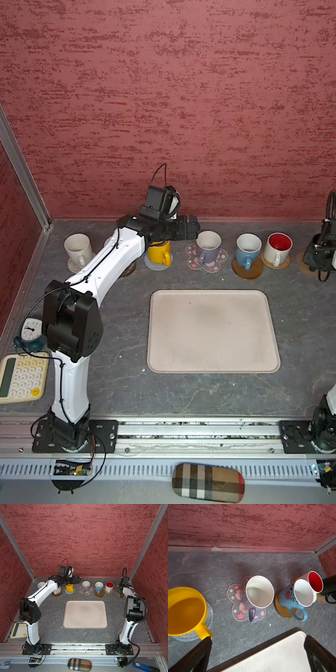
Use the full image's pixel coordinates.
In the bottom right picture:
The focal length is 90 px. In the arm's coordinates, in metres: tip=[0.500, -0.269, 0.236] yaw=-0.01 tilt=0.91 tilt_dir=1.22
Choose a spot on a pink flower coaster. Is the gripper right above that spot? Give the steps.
Pink flower coaster: at (235, 599)
Going straight down, the gripper lands at: (229, 632)
Error right in the picture ≈ 0.008 m
Error up in the picture ≈ 0.092 m
Picture right, in the arm's axes = (cos(yaw), sin(yaw)) = (cos(-0.01), sin(-0.01)) = (1.000, -0.010)
Picture up, in the arm's axes = (-sin(yaw), cos(yaw)) = (0.010, 1.000)
Move = error right × picture right + error up × picture up = 0.008 × (1.000, -0.010) + 0.092 × (0.010, 1.000) = (0.009, 0.092) m
Goal = tip + move = (0.500, -0.269) + (0.009, 0.092) = (0.509, -0.177) m
Distance to move = √(0.009² + 0.092²) = 0.092 m
Lined up (within 0.02 m)? 0.092 ≥ 0.02, so no
